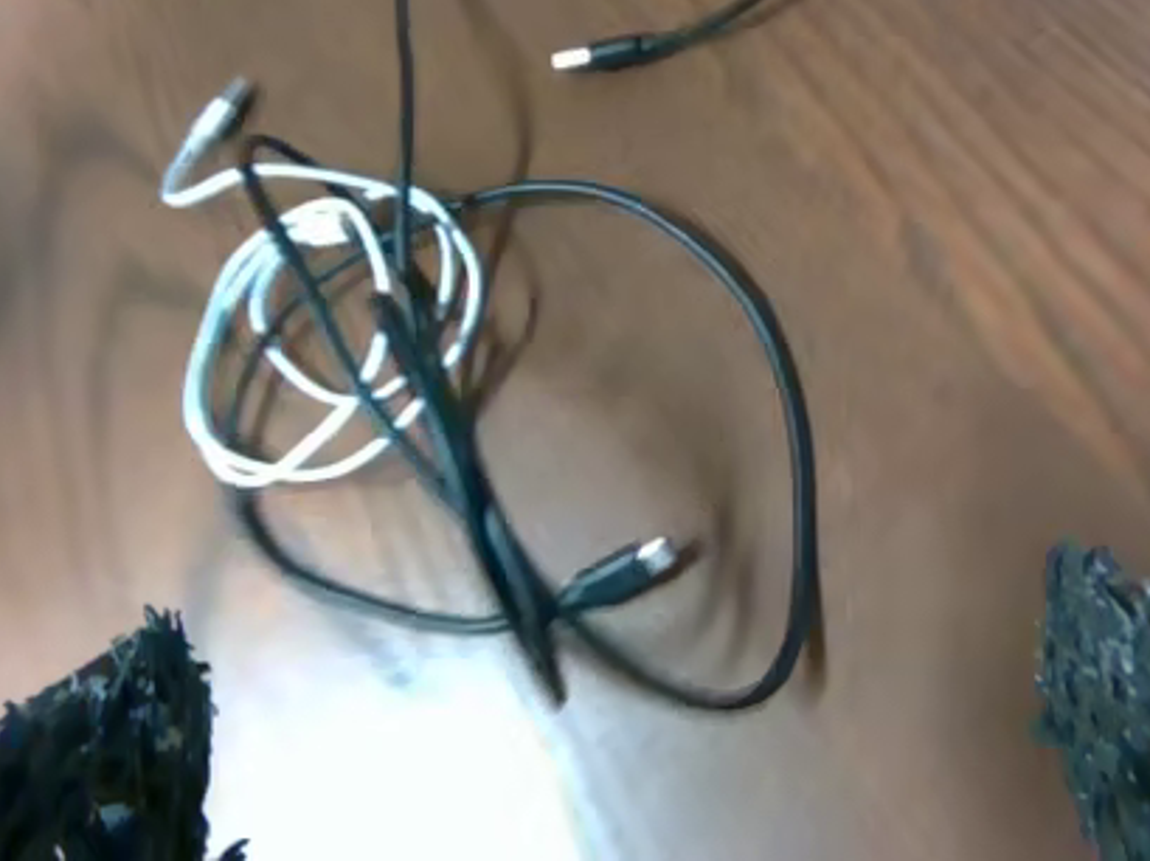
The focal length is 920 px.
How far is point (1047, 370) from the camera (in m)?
0.244
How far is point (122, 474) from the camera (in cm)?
31.2
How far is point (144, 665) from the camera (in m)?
0.086
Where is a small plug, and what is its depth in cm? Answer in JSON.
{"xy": [636, 566], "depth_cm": 25.0}
